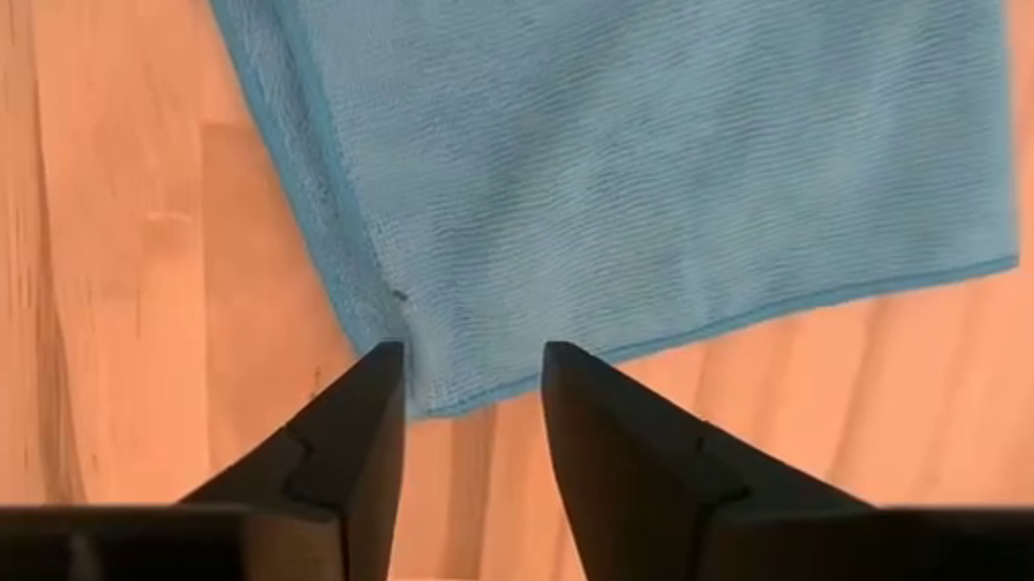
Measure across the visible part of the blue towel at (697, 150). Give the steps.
True size ~ 21.6 cm
Endpoints: (271, 150), (1010, 150)
Apparent size = 1010 - 271 = 739 px
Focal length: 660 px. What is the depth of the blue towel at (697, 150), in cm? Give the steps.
Distance = focal length * true size / apparent size = 660 * 21.6 / 739 = 19.3 cm
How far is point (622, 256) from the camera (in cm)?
20.0
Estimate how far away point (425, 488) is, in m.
0.220
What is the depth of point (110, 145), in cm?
19.0
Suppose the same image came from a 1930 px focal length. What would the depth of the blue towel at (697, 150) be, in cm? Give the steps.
Distance = focal length * true size / apparent size = 1930 * 21.6 / 739 = 56.4 cm
